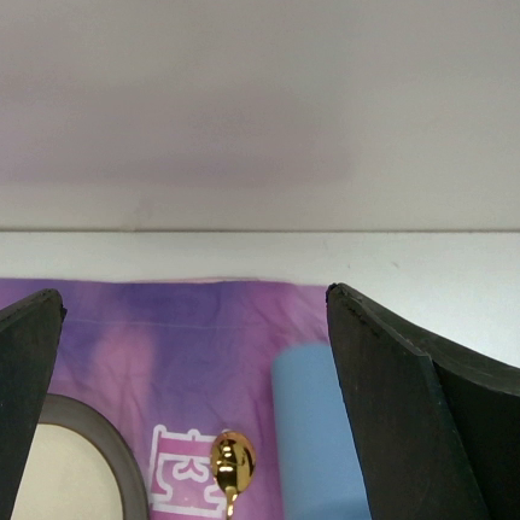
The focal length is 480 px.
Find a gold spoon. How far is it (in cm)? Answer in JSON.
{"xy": [233, 454], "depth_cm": 40.3}
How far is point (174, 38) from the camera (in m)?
0.29
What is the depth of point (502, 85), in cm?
30.3
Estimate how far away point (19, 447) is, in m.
0.12
